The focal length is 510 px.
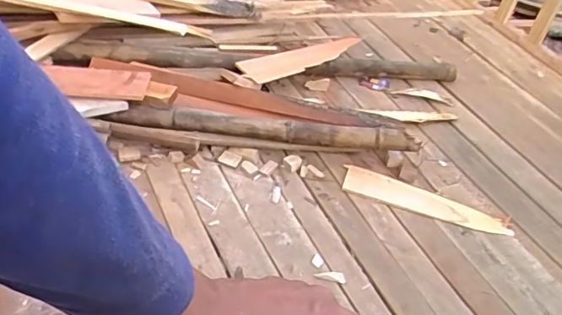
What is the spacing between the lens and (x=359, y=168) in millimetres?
1589

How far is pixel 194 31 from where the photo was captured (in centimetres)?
186.9

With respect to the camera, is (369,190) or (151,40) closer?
(369,190)

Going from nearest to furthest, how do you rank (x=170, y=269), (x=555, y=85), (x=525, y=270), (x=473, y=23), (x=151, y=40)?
(x=170, y=269), (x=525, y=270), (x=151, y=40), (x=555, y=85), (x=473, y=23)

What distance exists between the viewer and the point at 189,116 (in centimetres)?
155.6

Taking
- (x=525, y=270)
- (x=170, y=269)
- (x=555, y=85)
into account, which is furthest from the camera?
(x=555, y=85)

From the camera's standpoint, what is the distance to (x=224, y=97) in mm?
1649

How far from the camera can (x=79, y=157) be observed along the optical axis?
0.679 ft

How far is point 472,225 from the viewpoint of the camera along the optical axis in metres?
1.489

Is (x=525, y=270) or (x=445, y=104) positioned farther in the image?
(x=445, y=104)

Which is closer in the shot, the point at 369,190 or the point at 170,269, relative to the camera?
the point at 170,269

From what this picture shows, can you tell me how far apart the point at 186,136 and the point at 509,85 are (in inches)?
52.61

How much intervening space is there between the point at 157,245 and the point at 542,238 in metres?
1.500

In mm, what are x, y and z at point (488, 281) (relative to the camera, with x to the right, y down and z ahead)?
(538, 323, 1331)

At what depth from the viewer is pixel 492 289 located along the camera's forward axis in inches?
52.05

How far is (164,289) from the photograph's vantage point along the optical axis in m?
0.235

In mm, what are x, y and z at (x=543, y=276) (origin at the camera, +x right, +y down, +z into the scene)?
(707, 321, 1378)

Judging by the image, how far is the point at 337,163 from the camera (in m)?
1.590

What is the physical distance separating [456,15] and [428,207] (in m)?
1.088

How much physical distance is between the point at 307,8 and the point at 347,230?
101.8cm

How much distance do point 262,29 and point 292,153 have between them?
0.627 meters

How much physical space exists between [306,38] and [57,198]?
1.905m

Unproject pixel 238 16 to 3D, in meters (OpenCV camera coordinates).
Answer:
(-0.160, -0.531, 1.925)
